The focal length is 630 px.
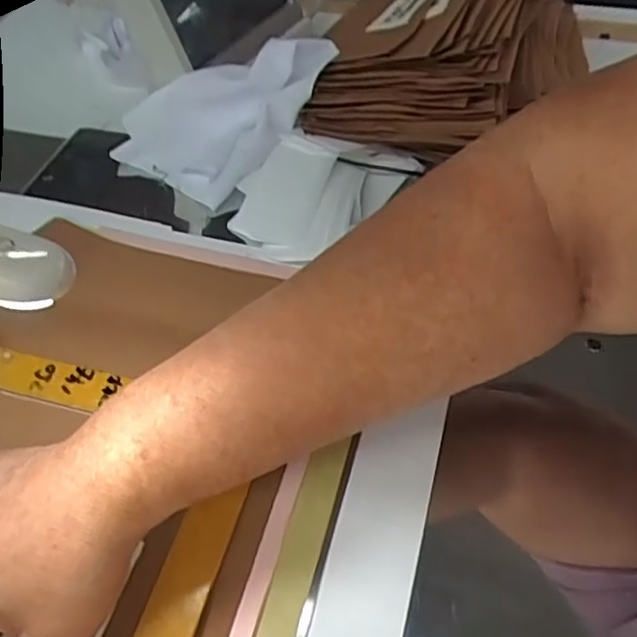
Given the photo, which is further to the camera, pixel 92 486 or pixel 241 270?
pixel 241 270

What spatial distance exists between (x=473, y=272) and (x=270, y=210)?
0.732 feet

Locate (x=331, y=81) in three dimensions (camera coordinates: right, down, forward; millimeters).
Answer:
(10, -172, 454)

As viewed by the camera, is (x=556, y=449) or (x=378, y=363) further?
(x=556, y=449)

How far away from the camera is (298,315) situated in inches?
9.76

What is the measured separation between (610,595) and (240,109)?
0.444 m

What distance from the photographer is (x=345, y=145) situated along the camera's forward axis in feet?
1.457

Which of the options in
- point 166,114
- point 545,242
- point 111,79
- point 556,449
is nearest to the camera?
point 545,242

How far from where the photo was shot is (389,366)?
242 mm

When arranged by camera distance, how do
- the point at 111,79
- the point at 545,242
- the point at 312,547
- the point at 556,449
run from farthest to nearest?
the point at 111,79 > the point at 556,449 > the point at 312,547 > the point at 545,242

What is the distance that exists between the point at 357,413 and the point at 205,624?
11.7 cm

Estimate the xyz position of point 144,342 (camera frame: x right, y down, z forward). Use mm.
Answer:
(-103, 14, 369)

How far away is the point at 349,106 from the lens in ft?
1.466

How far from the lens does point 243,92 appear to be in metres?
0.457

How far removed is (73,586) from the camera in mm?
238

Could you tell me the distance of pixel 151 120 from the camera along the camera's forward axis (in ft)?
1.510

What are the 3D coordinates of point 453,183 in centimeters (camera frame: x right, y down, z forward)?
(5.2, -5.2, 24.1)

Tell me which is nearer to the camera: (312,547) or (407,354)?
(407,354)

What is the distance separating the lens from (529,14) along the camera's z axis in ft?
1.701

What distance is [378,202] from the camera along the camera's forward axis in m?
0.462

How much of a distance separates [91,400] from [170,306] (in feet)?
0.247

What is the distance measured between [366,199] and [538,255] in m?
0.243

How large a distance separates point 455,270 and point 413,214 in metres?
0.029
